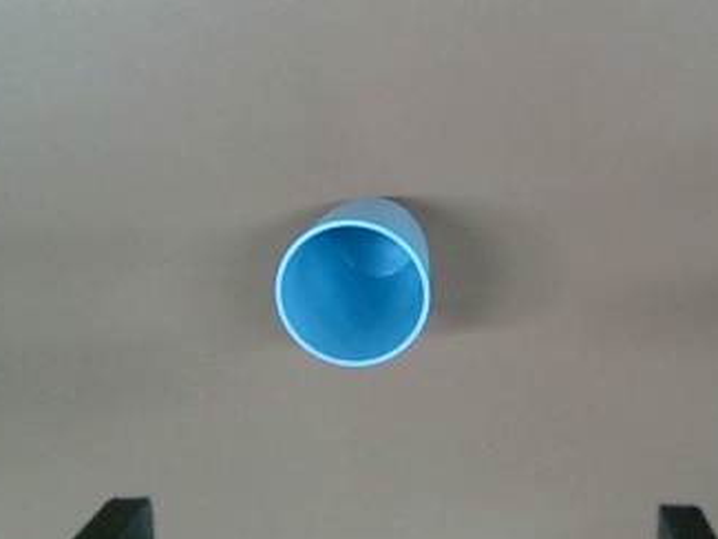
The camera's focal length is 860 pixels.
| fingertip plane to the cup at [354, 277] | 35.8 cm |
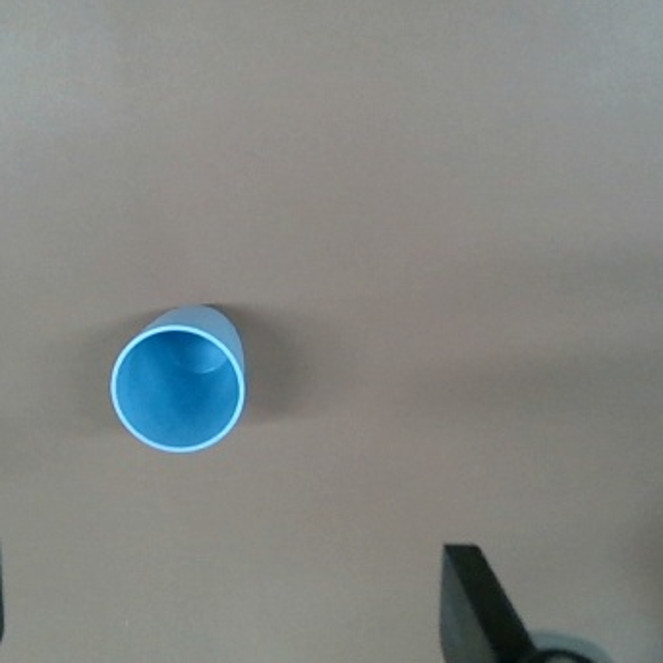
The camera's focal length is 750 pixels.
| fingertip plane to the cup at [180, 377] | 35.5 cm |
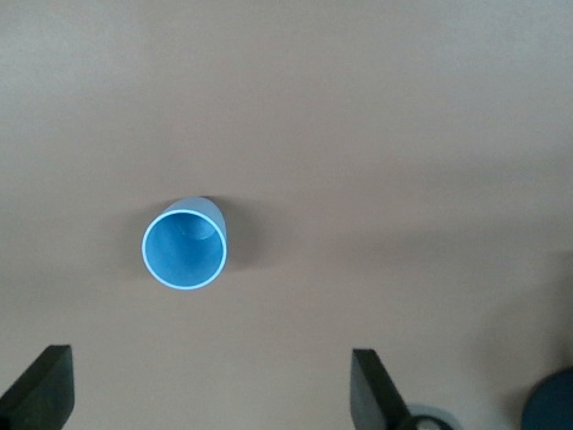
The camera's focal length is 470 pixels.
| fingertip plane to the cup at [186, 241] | 36.0 cm |
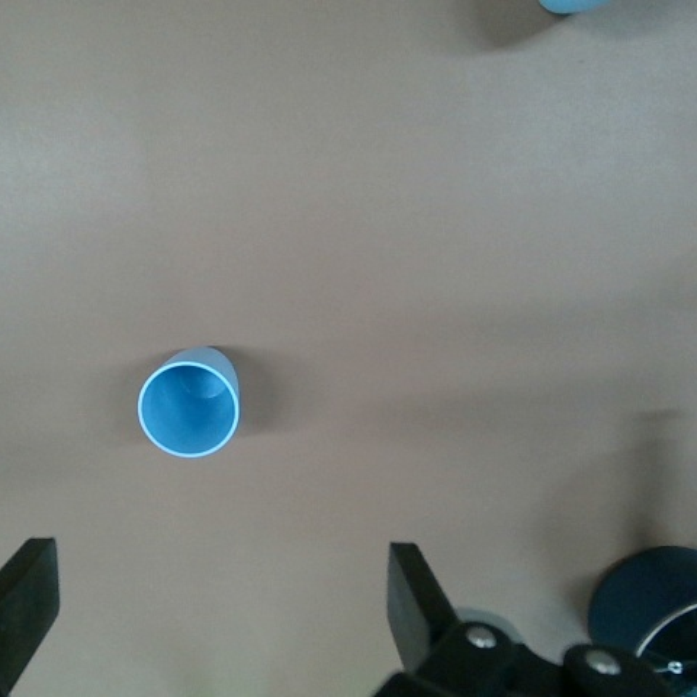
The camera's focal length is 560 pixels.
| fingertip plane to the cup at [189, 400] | 35.5 cm |
